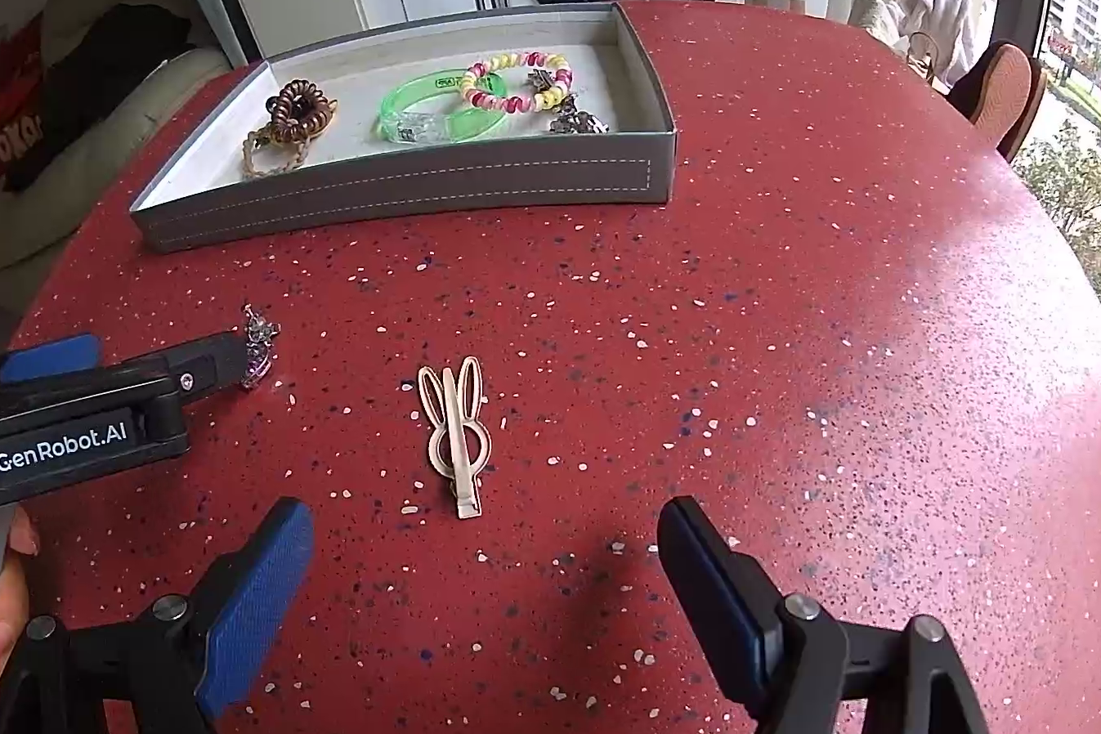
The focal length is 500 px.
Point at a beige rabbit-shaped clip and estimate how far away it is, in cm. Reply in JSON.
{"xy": [453, 400], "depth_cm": 16.5}
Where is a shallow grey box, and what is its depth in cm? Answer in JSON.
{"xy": [357, 176], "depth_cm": 20.6}
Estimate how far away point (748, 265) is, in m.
0.177
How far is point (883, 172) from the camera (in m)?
0.197
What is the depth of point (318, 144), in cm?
28.1
